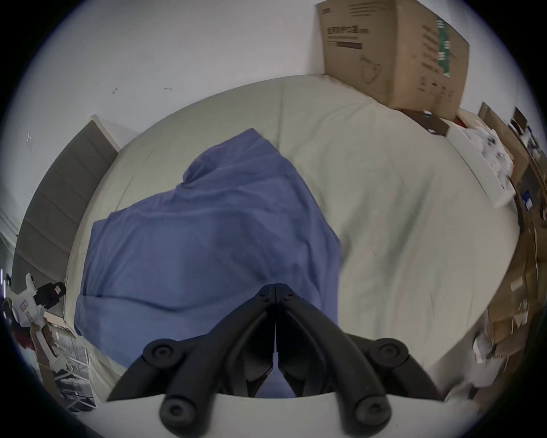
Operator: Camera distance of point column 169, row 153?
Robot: 40.2 centimetres
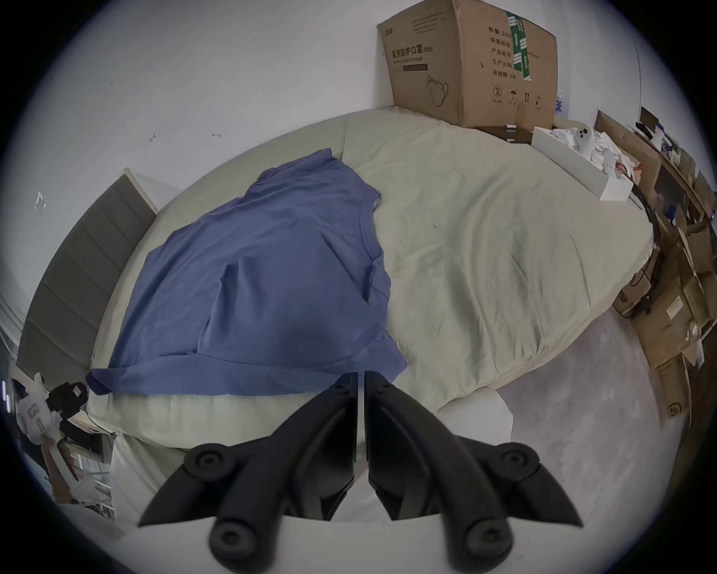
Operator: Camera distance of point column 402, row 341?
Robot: 18.3 centimetres
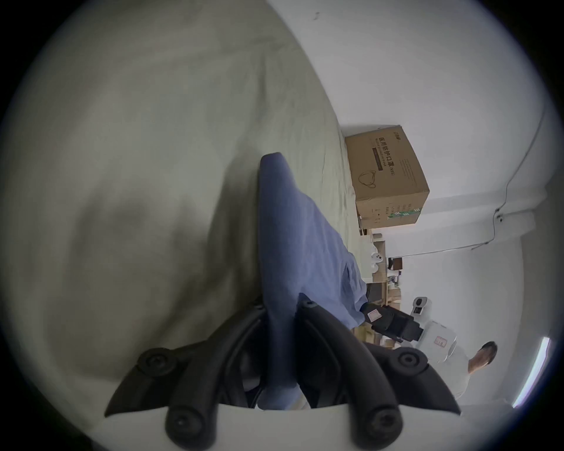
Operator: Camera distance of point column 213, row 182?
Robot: 10.1 centimetres
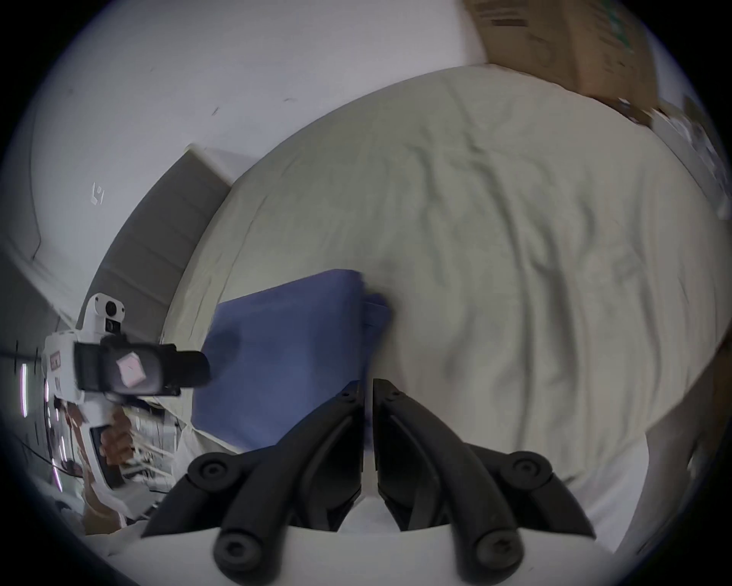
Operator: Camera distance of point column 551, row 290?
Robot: 12.8 centimetres
